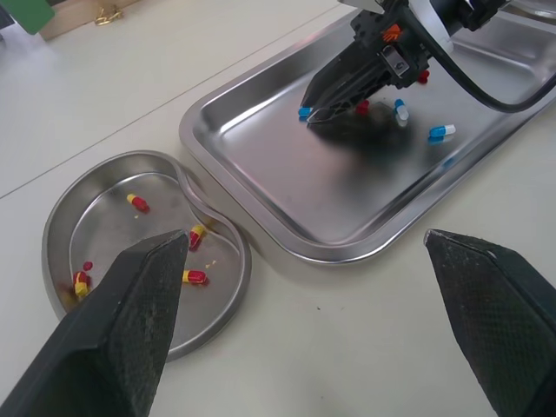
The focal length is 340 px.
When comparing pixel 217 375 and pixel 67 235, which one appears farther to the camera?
pixel 67 235

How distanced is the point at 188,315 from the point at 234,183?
9.1 cm

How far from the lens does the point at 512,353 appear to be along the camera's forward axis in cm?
6.7

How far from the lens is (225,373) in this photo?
0.189 meters

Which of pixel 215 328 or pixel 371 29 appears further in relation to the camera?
pixel 371 29

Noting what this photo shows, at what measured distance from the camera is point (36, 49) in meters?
0.472

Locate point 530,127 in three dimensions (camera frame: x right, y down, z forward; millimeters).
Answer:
(192, -63, 262)

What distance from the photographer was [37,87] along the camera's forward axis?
1.353ft

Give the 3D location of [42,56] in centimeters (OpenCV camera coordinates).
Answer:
(-32.4, -20.9, 45.9)

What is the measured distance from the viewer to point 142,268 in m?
0.071

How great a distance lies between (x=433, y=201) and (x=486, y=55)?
209 millimetres

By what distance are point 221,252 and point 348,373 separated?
109mm

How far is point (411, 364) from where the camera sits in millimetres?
179

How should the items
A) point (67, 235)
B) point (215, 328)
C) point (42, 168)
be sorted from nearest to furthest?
point (215, 328)
point (67, 235)
point (42, 168)

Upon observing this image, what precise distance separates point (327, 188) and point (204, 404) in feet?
0.524

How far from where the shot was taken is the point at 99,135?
337 mm

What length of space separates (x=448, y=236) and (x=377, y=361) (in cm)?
11.6

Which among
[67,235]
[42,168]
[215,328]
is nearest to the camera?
[215,328]

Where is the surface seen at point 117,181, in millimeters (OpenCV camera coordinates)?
(-136, -24, 284)

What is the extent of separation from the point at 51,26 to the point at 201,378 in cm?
53.3

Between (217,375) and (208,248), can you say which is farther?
(208,248)

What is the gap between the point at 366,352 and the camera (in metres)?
0.186

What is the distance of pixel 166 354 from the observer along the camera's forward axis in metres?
0.082
